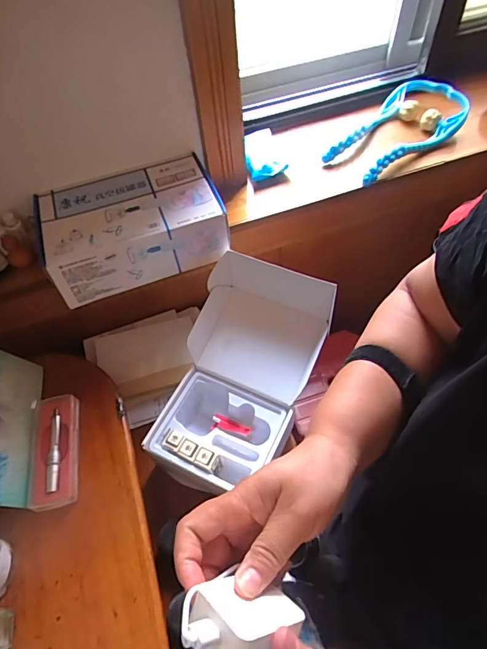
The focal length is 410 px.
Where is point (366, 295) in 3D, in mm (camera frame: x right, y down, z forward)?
(367, -85, 1217)

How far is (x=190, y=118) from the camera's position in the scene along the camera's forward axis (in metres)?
0.805

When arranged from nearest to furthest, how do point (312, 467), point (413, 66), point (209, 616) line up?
point (209, 616) < point (312, 467) < point (413, 66)

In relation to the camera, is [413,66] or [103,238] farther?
[413,66]

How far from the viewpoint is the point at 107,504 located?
619 millimetres

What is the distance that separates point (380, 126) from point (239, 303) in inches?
25.93

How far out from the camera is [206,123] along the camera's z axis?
0.821 metres

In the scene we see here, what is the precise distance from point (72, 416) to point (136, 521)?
0.210 m

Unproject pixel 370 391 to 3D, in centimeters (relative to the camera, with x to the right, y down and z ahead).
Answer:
(10.4, 5.5, 33.6)

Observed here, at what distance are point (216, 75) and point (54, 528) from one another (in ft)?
2.606

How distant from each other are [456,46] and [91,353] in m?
1.275

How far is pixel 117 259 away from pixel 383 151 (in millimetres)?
755

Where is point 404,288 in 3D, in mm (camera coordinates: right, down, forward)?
(166, -37, 420)

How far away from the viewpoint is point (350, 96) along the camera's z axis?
112.7 cm

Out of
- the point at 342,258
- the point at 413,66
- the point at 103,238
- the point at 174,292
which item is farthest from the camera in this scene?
the point at 413,66

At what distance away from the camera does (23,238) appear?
79.4 cm

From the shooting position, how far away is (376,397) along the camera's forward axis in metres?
0.333

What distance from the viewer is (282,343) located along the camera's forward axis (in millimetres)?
780

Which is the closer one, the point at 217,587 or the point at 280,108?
the point at 217,587

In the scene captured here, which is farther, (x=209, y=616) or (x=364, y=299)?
(x=364, y=299)

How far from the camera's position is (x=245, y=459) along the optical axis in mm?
687

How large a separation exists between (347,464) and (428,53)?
127.2 centimetres

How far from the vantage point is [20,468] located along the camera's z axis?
0.647 meters
